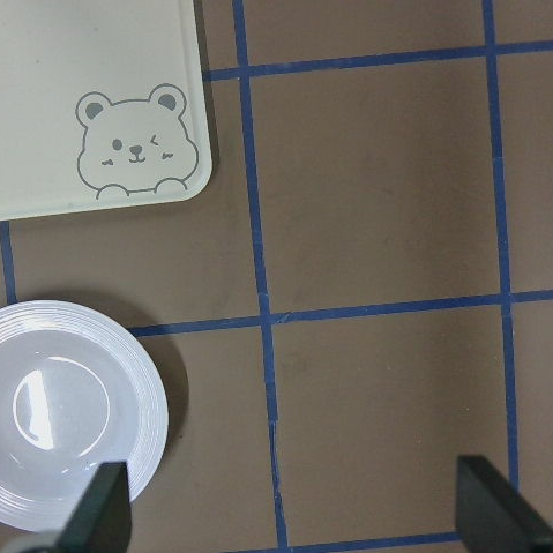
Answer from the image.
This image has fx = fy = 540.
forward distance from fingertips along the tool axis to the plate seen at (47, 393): 358 millimeters
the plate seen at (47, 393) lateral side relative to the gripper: left
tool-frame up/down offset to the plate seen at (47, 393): down by 96 millimeters
